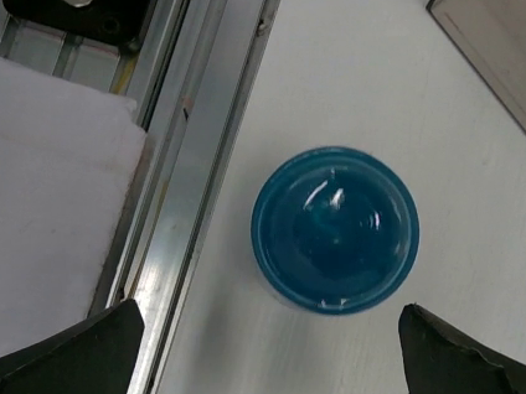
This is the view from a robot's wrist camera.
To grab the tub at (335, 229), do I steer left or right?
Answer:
Pretty sure it's right.
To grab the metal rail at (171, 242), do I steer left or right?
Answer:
Pretty sure it's left.
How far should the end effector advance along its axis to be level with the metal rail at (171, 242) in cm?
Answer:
8.4 cm along the approach axis.
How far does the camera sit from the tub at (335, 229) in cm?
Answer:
Somewhere near 18.5 cm.
